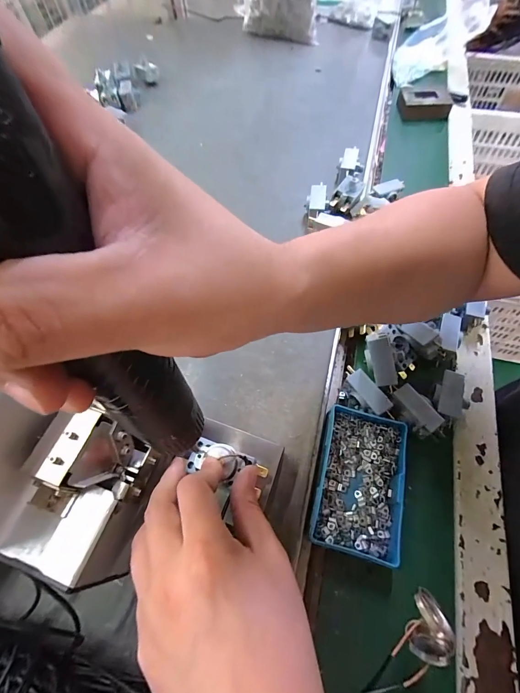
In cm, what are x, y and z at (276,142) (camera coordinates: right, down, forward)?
(2.5, -30.6, 48.4)

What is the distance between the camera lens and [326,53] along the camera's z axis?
616 mm

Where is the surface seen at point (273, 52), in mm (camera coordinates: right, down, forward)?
(28, -582, 639)

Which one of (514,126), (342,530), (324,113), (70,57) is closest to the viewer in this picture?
(342,530)

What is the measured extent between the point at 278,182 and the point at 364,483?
0.39 m

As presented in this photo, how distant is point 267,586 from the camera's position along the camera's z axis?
15.9cm

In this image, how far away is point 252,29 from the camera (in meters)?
0.66

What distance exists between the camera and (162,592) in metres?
0.16

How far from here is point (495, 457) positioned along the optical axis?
0.970ft

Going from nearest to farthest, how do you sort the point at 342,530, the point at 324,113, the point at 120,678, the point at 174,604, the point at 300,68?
the point at 174,604 → the point at 120,678 → the point at 342,530 → the point at 324,113 → the point at 300,68

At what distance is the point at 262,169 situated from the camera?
46.1cm

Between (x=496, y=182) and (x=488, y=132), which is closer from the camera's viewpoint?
(x=496, y=182)

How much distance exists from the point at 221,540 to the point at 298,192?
0.42 m

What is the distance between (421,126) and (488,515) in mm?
616

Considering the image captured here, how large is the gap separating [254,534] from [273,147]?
1.642 ft

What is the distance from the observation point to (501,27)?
0.95 m

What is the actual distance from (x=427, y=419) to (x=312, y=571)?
0.537ft

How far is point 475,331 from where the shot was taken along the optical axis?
359 millimetres

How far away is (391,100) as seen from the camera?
63.2cm

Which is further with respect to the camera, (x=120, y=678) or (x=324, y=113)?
(x=324, y=113)

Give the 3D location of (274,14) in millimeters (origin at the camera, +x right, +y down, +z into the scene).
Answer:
(29, -653, 633)

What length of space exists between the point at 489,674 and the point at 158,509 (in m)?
0.27

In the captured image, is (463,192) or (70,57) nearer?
(463,192)
